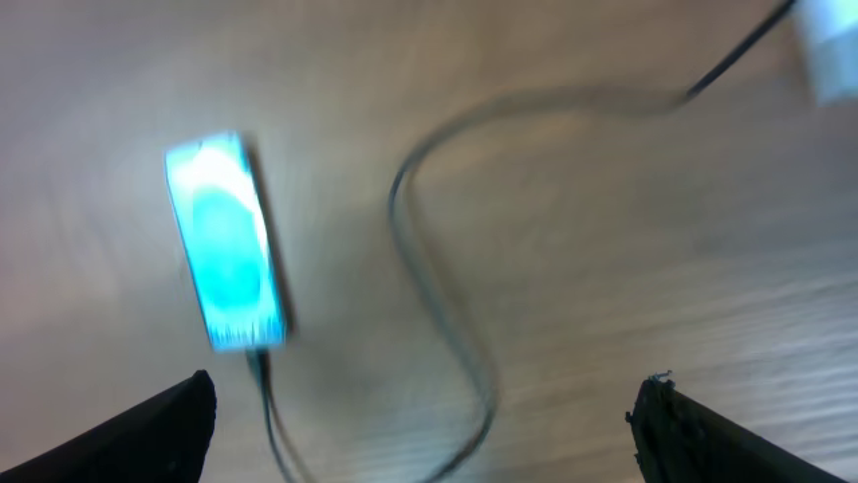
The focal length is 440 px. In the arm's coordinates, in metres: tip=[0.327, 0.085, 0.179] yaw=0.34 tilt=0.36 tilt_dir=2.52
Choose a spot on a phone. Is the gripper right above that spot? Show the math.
Phone: at (209, 169)
Going straight down, the gripper lands at: (487, 256)
Offset right in the image: about -0.193 m
Offset up in the image: about 0.053 m
Image right, in the arm's axes = (cos(yaw), sin(yaw)) = (cos(0.34), sin(0.34)) = (0.943, 0.333)
Image up, in the arm's axes = (-sin(yaw), cos(yaw)) = (-0.333, 0.943)
Move = offset right * image right + offset up * image up = -0.193 * (0.943, 0.333) + 0.053 * (-0.333, 0.943) = (-0.200, -0.014) m
New position = tip + move = (0.327, 0.085) + (-0.200, -0.014) = (0.127, 0.071) m
Distance to move = sqrt((-0.200)^2 + (-0.014)^2) = 0.200 m
Lined up (within 0.02 m)? 0.200 >= 0.02, so no
